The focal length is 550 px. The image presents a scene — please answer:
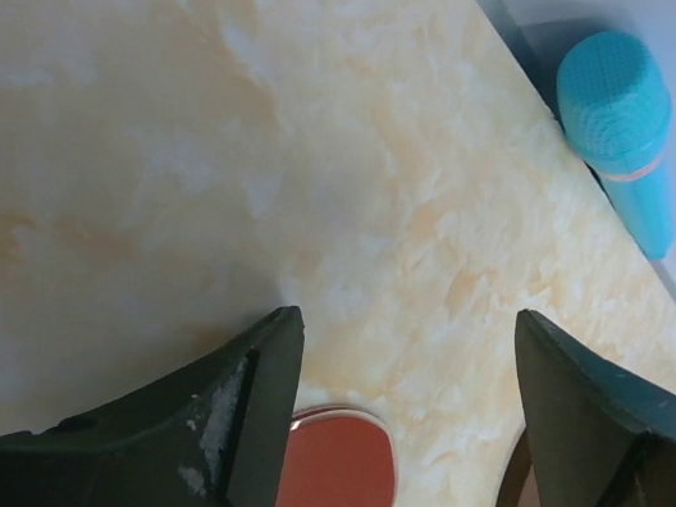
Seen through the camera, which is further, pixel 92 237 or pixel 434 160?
pixel 434 160

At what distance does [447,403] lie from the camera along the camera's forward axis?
0.218 meters

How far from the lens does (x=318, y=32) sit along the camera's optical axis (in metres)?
0.144

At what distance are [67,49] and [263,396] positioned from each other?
0.246ft

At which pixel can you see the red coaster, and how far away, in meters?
(332,489), 0.176 meters

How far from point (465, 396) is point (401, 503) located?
4.9 centimetres

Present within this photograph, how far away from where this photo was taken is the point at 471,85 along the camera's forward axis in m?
0.190

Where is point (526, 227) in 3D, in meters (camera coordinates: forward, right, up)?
(0.234, 0.083, 0.012)

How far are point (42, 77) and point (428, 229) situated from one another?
12.1 centimetres

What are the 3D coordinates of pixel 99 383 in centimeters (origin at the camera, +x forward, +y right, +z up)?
(12.4, -5.0, -2.8)

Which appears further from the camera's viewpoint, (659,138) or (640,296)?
(640,296)

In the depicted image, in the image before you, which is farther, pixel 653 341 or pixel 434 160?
pixel 653 341

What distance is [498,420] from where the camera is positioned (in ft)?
0.819

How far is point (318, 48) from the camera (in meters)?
0.145

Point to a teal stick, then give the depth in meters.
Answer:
[624,137], 0.213 meters

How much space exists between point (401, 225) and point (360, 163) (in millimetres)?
28

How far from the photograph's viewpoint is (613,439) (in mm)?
73

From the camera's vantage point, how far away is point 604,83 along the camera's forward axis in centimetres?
20.3

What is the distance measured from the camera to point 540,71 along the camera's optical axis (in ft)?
0.811
